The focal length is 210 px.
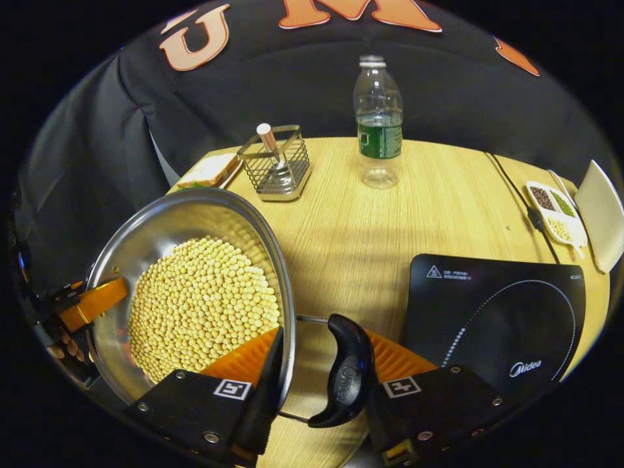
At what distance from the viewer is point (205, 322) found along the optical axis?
14.7cm

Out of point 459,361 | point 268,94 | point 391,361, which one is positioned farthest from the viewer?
point 268,94

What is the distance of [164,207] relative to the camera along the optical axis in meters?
0.169

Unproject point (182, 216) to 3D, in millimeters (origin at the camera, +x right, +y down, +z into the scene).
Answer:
(-129, -20, 178)

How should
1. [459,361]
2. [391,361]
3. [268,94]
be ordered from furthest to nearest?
[268,94] > [459,361] > [391,361]

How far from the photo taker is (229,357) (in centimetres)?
9.0

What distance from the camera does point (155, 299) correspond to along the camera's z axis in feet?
0.517

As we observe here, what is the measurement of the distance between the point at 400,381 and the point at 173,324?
0.625ft

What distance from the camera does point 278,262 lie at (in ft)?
0.386

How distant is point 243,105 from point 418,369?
584mm

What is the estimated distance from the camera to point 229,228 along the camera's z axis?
0.178m

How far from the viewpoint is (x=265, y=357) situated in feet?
0.306

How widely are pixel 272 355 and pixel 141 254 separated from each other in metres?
0.192

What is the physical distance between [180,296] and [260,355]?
0.384 ft

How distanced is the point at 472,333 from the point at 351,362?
0.145m

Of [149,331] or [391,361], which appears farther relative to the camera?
[149,331]

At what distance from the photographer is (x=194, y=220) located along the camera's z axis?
18.2 centimetres

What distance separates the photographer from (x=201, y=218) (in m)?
0.179

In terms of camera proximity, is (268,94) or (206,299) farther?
(268,94)

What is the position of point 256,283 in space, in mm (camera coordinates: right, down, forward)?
(-47, 47, 167)

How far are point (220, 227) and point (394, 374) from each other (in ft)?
0.612

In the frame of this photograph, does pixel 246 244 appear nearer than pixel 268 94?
Yes

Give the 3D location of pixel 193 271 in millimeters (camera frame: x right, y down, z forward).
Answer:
(-116, 41, 177)
